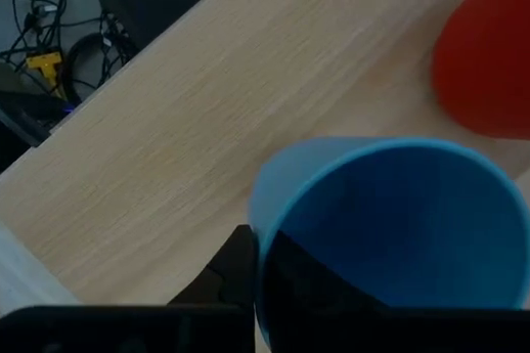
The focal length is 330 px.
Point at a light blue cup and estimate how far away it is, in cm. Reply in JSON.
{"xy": [402, 209], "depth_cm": 13.6}
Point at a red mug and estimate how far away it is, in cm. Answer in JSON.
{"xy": [495, 47], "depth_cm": 13.6}
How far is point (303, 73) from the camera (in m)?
0.186
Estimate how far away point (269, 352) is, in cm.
22.1
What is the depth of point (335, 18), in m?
0.181
